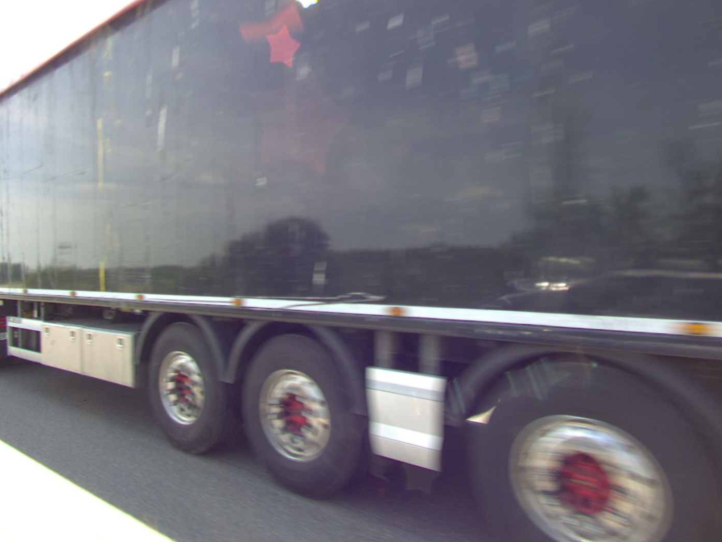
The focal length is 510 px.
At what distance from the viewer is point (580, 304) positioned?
2.25 meters

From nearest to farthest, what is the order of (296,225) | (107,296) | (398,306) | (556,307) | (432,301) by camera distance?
(556,307), (432,301), (398,306), (296,225), (107,296)

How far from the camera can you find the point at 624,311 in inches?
85.0

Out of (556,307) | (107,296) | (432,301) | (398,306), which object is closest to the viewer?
(556,307)

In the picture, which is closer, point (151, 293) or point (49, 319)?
point (151, 293)

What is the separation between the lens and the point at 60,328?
6.21 m

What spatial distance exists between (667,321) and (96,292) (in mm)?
4667

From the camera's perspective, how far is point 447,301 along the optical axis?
2550 mm

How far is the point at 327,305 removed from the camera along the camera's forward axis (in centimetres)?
308

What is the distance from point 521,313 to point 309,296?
1.31 m

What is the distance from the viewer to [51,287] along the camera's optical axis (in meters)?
5.32

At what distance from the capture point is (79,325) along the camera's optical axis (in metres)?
6.65

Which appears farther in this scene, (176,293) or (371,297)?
(176,293)

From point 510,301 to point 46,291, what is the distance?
5.29 metres

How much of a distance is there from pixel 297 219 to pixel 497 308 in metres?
1.37

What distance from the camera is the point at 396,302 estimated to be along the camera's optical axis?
278 centimetres

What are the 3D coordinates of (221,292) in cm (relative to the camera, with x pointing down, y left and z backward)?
(15, 100, -362)

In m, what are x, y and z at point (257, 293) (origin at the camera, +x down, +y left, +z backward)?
(0.15, 0.70, -3.44)

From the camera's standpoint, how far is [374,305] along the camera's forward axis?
2.89 metres

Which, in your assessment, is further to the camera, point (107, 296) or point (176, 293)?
point (107, 296)

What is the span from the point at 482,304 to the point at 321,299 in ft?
3.37

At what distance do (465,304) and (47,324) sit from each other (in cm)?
596

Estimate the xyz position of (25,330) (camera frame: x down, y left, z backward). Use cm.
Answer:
(72, 420, -618)
